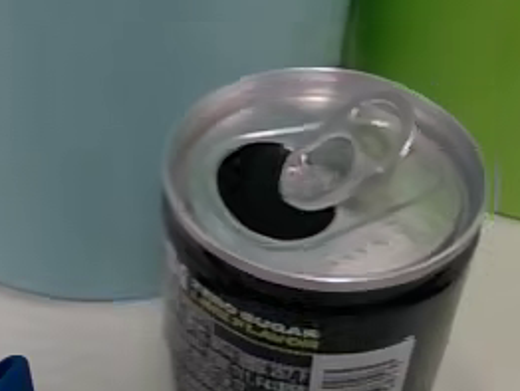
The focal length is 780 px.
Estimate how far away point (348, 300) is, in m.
0.109
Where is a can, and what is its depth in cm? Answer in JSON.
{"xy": [316, 270], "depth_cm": 10.9}
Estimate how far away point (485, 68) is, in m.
0.235
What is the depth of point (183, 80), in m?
0.182
